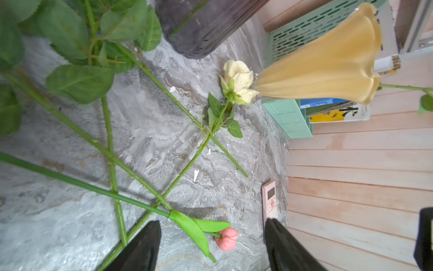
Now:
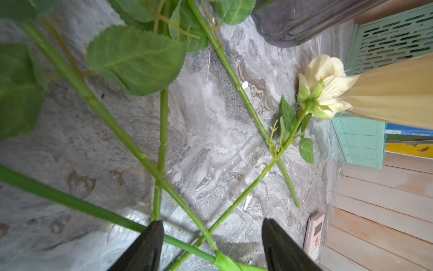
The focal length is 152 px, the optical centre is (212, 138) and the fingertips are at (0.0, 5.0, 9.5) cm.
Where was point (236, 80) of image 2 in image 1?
[161, 86]
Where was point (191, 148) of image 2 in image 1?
[136, 137]
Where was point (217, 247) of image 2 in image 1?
[171, 207]
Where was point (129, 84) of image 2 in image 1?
[77, 98]
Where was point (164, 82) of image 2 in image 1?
[101, 93]
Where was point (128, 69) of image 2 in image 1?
[75, 89]
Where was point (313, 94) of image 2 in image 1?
[230, 88]
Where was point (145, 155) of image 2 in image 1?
[96, 141]
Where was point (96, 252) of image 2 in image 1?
[71, 215]
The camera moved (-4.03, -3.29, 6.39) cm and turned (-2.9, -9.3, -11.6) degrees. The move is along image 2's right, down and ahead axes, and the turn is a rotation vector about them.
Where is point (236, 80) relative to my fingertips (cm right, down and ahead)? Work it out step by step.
In image 1: (161, 86)
Lens distortion: small
Without the rotation = (161, 86) rotated by (2.9, 9.3, 11.6) degrees = (198, 73)
Parallax in x = 198 - 236 = -38 px
Pixels from centre = 198 - 212 = -14 px
Depth = (focal length × move right - pixels from centre × move ahead) / parallax = (152 × (-4.03) - (-14) × 6.39) / (-38) = (-612.56 - (-89.46)) / (-38) = -523.1 / (-38) = 13.8 cm
Right of the camera ≈ 2.1 cm
Down from the camera ≈ -4.9 cm
From the fingertips = (right, down, depth) - fingertips = (2.1, -4.9, 13.8) - (0.0, 5.0, 9.5) = (2.1, -9.9, 4.3) cm
Between the fingers? no
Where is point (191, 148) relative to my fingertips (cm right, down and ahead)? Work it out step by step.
In image 1: (136, 137)
Lens distortion: small
Without the rotation = (136, 137) rotated by (2.9, 9.3, 11.6) degrees = (167, 118)
Parallax in y = 118 - 148 = -30 px
Pixels from centre = 118 - 138 = -20 px
Depth = (focal length × move down - pixels from centre × move ahead) / parallax = (152 × (-3.29) - (-20) × 6.39) / (-30) = (-500.08 - (-127.8)) / (-30) = -372.28 / (-30) = 12.4 cm
Right of the camera = (x - centre x) × depth / focal length = (191 - 212) × 12.4 / 152 = -1.7 cm
Down from the camera = (y - centre y) × depth / focal length = (148 - 138) × 12.4 / 152 = 0.8 cm
From the fingertips = (right, down, depth) - fingertips = (-1.7, 0.8, 12.4) - (0.0, 5.0, 9.5) = (-1.7, -4.2, 2.9) cm
Between the fingers? no
